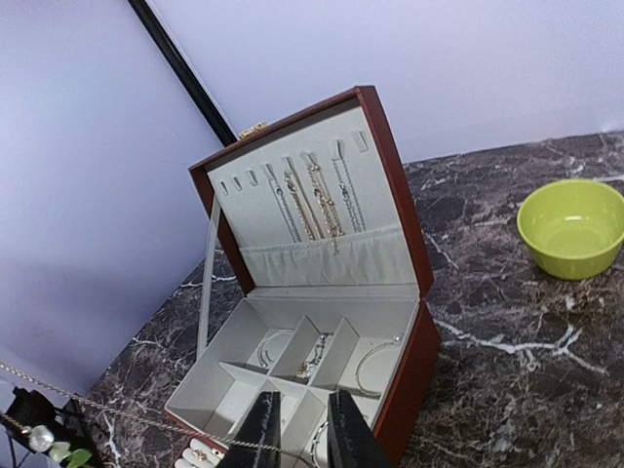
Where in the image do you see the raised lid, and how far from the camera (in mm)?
(394,186), 233 mm

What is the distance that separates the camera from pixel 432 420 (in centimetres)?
22.2

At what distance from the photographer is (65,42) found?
1.844 ft

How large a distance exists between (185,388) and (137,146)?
60.2 centimetres

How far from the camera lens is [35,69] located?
0.518 meters

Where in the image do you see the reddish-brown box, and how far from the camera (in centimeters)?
[414, 351], 23.3 centimeters

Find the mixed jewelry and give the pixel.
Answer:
(309,370)

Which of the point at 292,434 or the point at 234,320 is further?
the point at 234,320

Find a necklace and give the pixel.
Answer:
[149,422]

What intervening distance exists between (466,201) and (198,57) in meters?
0.711

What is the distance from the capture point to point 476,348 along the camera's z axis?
25.2cm

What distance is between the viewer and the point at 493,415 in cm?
19.6

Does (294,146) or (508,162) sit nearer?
(294,146)

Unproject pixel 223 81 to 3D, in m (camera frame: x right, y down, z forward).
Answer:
(-0.197, -0.381, 0.756)

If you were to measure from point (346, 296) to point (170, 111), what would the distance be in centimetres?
70.7

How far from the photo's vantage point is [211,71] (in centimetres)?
75.3

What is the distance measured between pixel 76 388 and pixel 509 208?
862mm

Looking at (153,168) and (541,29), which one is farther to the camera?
(153,168)

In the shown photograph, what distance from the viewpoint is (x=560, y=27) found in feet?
1.050

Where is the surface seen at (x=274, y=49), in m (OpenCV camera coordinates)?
(-0.059, -0.386, 0.623)

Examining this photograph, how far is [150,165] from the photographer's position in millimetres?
734
